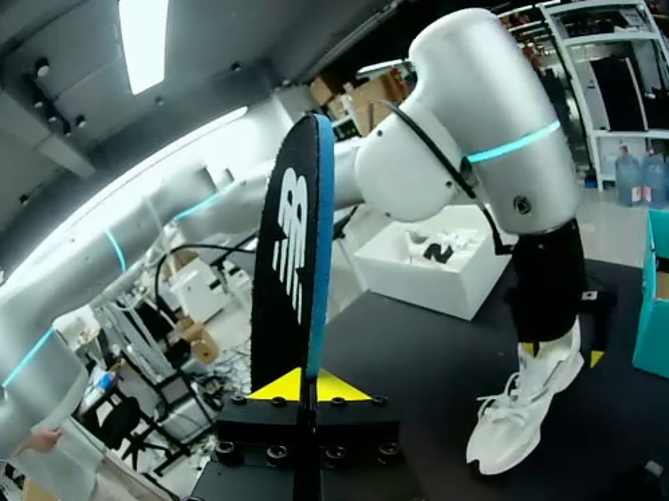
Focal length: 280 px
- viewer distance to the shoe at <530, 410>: 1 ft.
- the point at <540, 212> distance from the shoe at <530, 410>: 1 ft.
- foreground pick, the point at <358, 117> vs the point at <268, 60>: The point at <358, 117>.
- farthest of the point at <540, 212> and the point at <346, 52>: The point at <346, 52>.
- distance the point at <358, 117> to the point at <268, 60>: 8 ft.
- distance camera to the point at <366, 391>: 2 ft.
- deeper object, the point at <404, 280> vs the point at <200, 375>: The point at <200, 375>.
